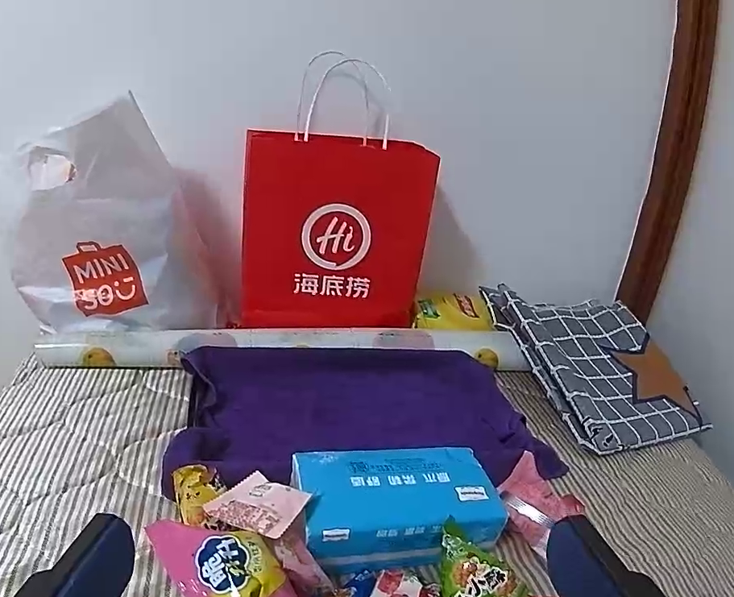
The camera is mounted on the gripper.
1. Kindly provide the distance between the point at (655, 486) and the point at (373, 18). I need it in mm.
It comes to 676 mm.
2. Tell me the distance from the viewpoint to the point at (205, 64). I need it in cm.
Close to 57.5 cm.
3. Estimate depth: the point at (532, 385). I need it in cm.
Approximately 64.7 cm.
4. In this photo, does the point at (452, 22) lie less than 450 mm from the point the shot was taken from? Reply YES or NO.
NO
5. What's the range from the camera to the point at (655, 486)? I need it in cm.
Somewhere near 46.9 cm.
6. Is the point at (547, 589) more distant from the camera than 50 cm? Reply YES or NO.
NO
